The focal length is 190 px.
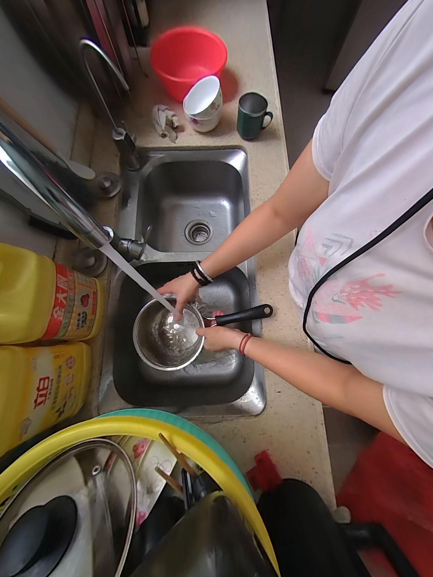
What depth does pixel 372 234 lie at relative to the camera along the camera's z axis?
18.4 centimetres

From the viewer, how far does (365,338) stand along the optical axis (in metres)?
0.195

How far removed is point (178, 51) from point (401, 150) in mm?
835

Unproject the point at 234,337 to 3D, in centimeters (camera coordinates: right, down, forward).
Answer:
(3.6, 10.0, 38.9)

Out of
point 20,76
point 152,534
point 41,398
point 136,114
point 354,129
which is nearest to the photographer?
point 354,129

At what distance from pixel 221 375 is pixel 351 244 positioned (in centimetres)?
53.3

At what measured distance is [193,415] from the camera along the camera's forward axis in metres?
0.433

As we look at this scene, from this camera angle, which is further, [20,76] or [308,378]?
[20,76]

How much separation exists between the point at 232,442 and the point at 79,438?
0.297 m

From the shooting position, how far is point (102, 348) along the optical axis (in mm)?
471

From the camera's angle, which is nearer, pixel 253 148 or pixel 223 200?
pixel 253 148

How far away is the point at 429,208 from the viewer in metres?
0.138

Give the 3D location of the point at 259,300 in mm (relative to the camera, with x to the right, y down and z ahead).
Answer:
(109, 29, 481)

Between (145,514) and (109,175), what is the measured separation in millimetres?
713

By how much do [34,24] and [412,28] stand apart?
622 millimetres

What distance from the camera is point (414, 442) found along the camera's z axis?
0.604ft

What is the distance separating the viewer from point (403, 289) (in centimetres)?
16.1

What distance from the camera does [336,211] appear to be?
0.211 metres

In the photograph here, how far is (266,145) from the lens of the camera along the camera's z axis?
22.88 inches

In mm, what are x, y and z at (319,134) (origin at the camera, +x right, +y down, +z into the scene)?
(121, -181, 223)

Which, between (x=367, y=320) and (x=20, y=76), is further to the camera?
(x=20, y=76)

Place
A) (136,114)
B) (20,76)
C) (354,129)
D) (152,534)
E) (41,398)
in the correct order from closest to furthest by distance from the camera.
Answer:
(354,129) → (152,534) → (41,398) → (20,76) → (136,114)

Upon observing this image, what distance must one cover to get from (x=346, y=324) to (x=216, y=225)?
0.625m
